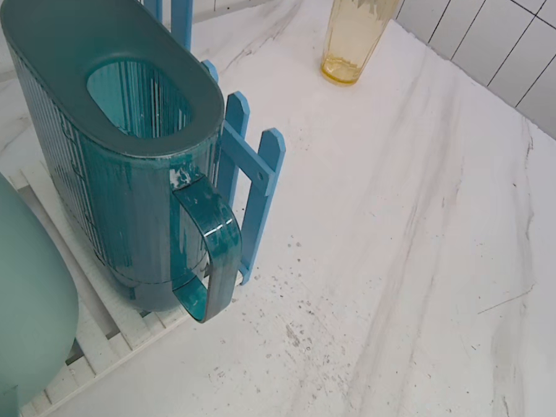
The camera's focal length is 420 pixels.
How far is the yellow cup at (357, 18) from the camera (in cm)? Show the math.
Physical span: about 6.8 cm
Edges: (332, 9), (384, 29)
Apparent span = sqrt((384 - 332)^2 + (29 - 9)^2) = 56 px
Distance from the camera = focal length * physical span / apparent span = 420 * 6.8 / 56 = 51.0 cm
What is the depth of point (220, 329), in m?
0.367
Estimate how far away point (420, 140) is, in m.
0.564
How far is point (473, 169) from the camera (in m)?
0.552
